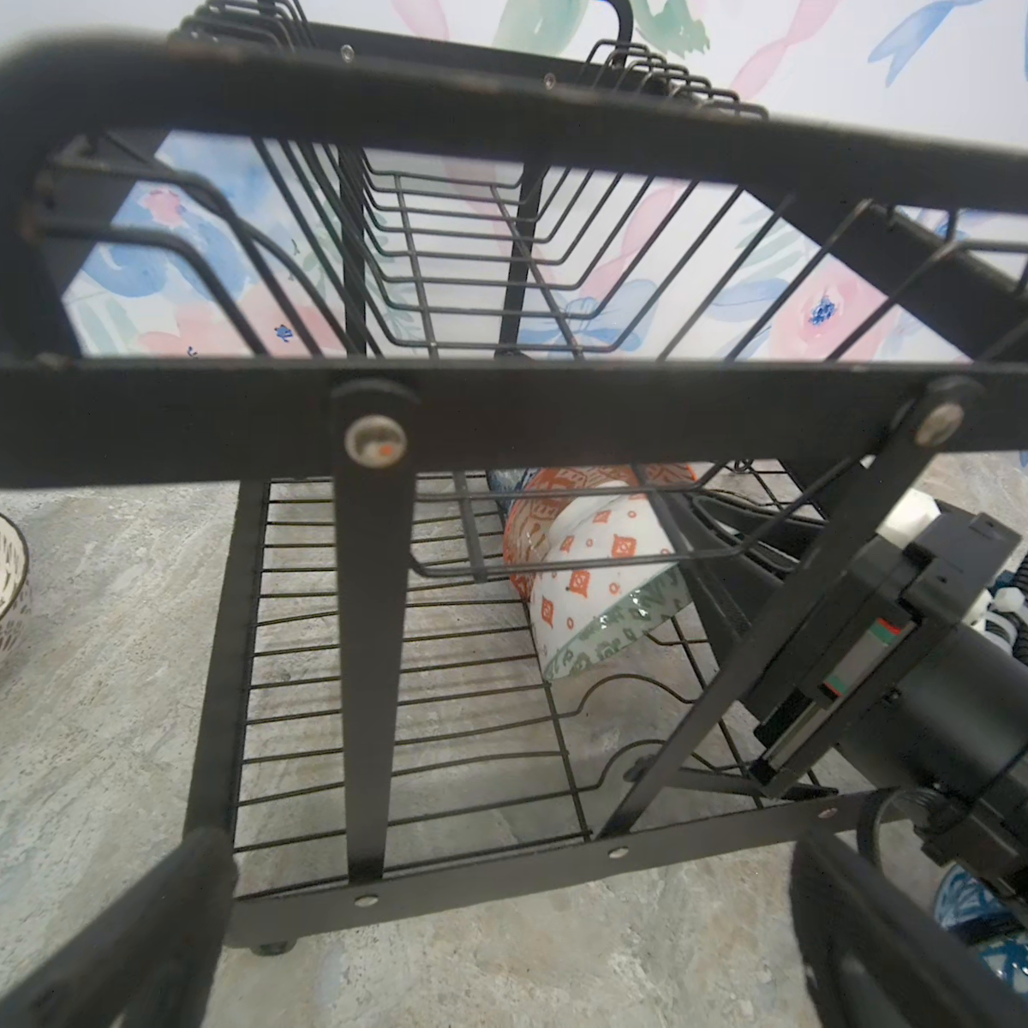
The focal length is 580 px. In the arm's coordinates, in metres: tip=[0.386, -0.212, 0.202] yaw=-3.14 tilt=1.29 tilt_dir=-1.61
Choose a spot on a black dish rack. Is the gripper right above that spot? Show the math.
Black dish rack: pixel (436, 361)
Going straight down, the gripper lands: below the image
Gap right in the image ≈ -0.018 m
Gap up in the image ≈ 0.035 m
Image right, in the arm's axes = (cos(yaw), sin(yaw)) = (cos(-3.14), sin(-3.14)) = (-1.000, -0.002)
Image up, in the arm's axes = (-sin(yaw), cos(yaw)) = (0.002, -1.000)
Move = gap right × image right + gap up × image up = -0.018 × (-1.000, -0.002) + 0.035 × (0.002, -1.000) = (0.018, -0.035) m
Goal = tip + move = (0.386, -0.212) + (0.018, -0.035) = (0.404, -0.247) m
Distance to move = √(0.018² + (-0.035)²) = 0.039 m
Lined up (within 0.02 m)? 0.039 ≥ 0.02, so no
